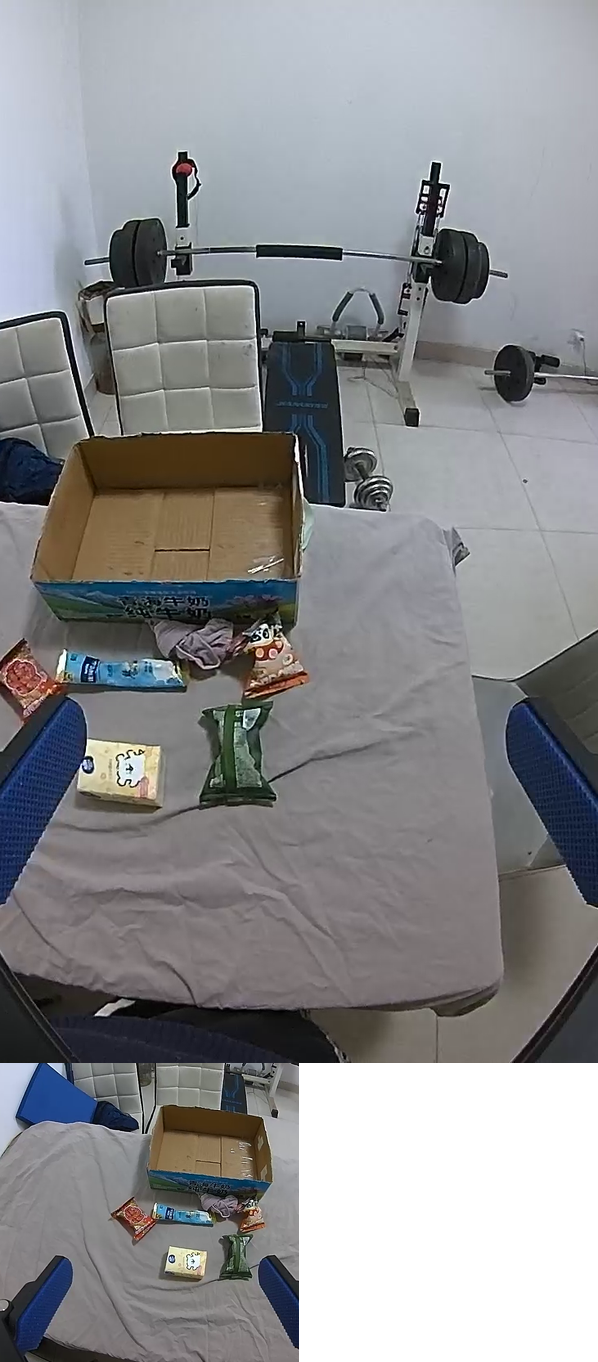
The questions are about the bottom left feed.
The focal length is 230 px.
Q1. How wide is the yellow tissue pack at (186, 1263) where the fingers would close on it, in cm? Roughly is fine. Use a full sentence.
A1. The yellow tissue pack at (186, 1263) has a width of 8 centimeters.

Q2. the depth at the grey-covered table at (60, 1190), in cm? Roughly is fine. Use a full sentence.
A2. The estimated depth of the grey-covered table at (60, 1190) from the camera is 56 centimeters.

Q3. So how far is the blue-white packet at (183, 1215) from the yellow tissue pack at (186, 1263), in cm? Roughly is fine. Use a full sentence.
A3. The straight-line distance between the blue-white packet at (183, 1215) and the yellow tissue pack at (186, 1263) is 12 centimeters.

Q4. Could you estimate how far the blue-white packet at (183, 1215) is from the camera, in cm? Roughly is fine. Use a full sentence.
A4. The camera sees the blue-white packet at (183, 1215) at a depth of 52 centimeters.

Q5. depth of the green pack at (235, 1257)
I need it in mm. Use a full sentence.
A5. The camera sees the green pack at (235, 1257) at a depth of 449 millimeters.

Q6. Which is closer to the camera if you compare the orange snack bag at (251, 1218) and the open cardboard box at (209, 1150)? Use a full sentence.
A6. Comparing how far the orange snack bag at (251, 1218) and the open cardboard box at (209, 1150) are from the camera, the nearer is the orange snack bag.

